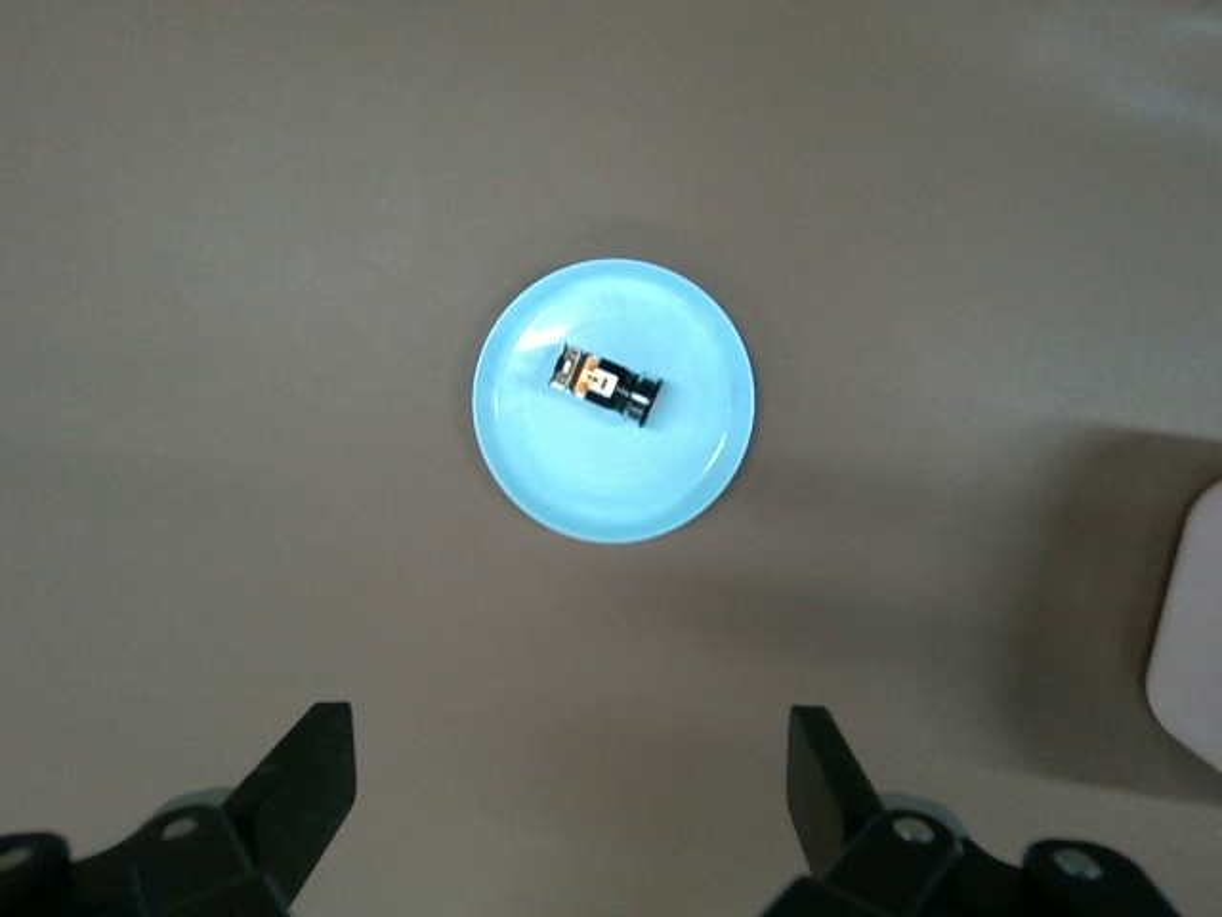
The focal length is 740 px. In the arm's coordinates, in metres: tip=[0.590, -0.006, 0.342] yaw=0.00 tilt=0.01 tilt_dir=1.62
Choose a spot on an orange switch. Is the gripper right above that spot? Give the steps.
Orange switch: pixel (608, 384)
Where the gripper would land: (603, 521)
Error right in the image ~ 0.005 m
Error up in the image ~ 0.091 m
Image right, in the arm's axes = (cos(yaw), sin(yaw)) = (cos(0.00), sin(0.00)) = (1.000, 0.000)
Image up, in the arm's axes = (-sin(yaw), cos(yaw)) = (0.000, 1.000)
Move = error right * image right + error up * image up = 0.005 * (1.000, 0.000) + 0.091 * (0.000, 1.000) = (0.005, 0.091) m
Goal = tip + move = (0.590, -0.006) + (0.005, 0.091) = (0.595, 0.085) m
Distance to move = sqrt(0.005**2 + 0.091**2) = 0.091 m
Lined up (within 0.02 m)? 0.091 >= 0.02, so no
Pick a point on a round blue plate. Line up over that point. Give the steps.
Round blue plate: pixel (615, 482)
Where the gripper would land: (603, 521)
Error right in the image ~ 0.009 m
Error up in the image ~ 0.026 m
Image right, in the arm's axes = (cos(yaw), sin(yaw)) = (cos(0.00), sin(0.00)) = (1.000, 0.000)
Image up, in the arm's axes = (-sin(yaw), cos(yaw)) = (0.000, 1.000)
Move = error right * image right + error up * image up = 0.009 * (1.000, 0.000) + 0.026 * (0.000, 1.000) = (0.009, 0.026) m
Goal = tip + move = (0.590, -0.006) + (0.009, 0.026) = (0.599, 0.020) m
Distance to move = sqrt(0.009**2 + 0.026**2) = 0.028 m
Lined up before the move (within 0.02 m)? 0.028 >= 0.02, so no
